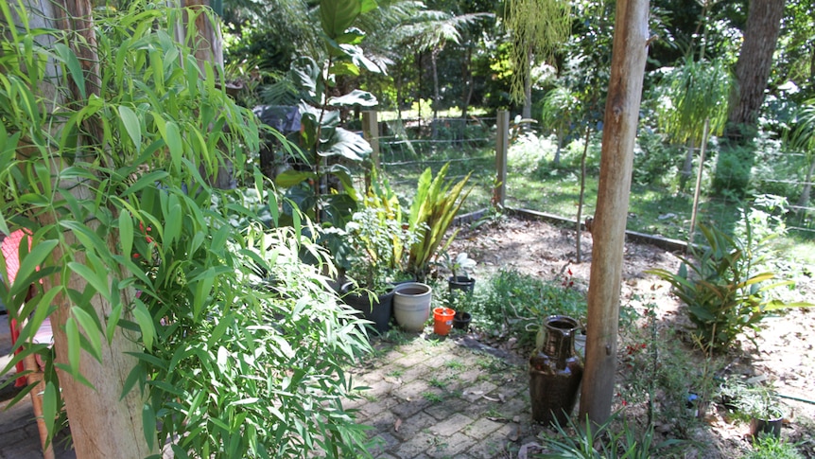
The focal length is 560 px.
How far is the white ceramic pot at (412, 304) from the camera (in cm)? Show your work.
Opposite edges: (412, 282), (412, 332)
Physical size ≈ 33.3 cm
Apparent size = 332 - 282 = 50 px
Depth = focal length * physical size / apparent size = 560 * 33.3 / 50 = 373.0 cm
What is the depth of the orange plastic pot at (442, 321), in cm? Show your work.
Opposite edges: (444, 307), (444, 336)
Physical size ≈ 19.6 cm
Apparent size = 336 - 307 = 29 px
Depth = focal length * physical size / apparent size = 560 * 19.6 / 29 = 378.5 cm
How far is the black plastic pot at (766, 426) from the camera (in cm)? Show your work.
Opposite edges: (749, 427), (781, 427)
Physical size ≈ 14.7 cm
Apparent size = 781 - 749 = 32 px
Depth = focal length * physical size / apparent size = 560 * 14.7 / 32 = 257.2 cm
